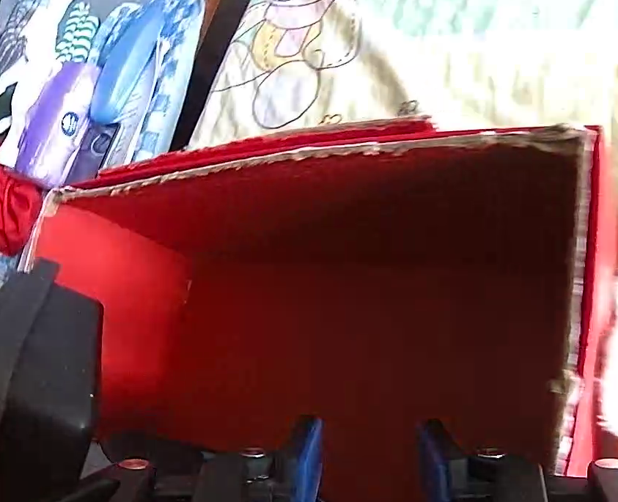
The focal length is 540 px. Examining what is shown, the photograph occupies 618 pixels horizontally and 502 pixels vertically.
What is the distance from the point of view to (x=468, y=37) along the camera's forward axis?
1.012 ft

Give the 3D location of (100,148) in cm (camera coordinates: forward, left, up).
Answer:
(57.7, 23.3, 11.7)

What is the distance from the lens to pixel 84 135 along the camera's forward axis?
59.4 cm

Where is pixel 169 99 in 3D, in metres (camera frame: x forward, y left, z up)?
(0.544, 0.146, 0.158)

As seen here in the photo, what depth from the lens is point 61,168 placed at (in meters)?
0.587

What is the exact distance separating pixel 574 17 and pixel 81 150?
51.9 centimetres

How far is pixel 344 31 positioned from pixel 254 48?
9.2 centimetres

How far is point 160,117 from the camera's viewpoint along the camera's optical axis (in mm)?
537

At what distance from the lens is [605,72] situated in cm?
24.7

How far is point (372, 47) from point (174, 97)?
10.58 inches

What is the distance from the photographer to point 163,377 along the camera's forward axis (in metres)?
0.315

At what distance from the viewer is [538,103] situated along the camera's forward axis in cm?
26.5

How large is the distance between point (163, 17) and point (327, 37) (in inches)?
11.80

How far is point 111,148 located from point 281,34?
0.240m

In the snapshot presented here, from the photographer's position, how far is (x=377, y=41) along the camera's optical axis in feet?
1.154

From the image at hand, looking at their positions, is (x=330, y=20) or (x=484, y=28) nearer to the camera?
(x=484, y=28)

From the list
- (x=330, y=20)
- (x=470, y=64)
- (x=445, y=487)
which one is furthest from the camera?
(x=330, y=20)

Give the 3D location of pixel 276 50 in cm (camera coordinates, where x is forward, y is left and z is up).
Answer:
(41.3, 2.8, 15.8)

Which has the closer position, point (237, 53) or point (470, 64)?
point (470, 64)

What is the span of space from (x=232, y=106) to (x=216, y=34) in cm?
23.9

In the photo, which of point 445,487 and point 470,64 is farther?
point 470,64

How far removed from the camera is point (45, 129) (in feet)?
1.863

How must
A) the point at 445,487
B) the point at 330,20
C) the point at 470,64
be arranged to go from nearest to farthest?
the point at 445,487 → the point at 470,64 → the point at 330,20
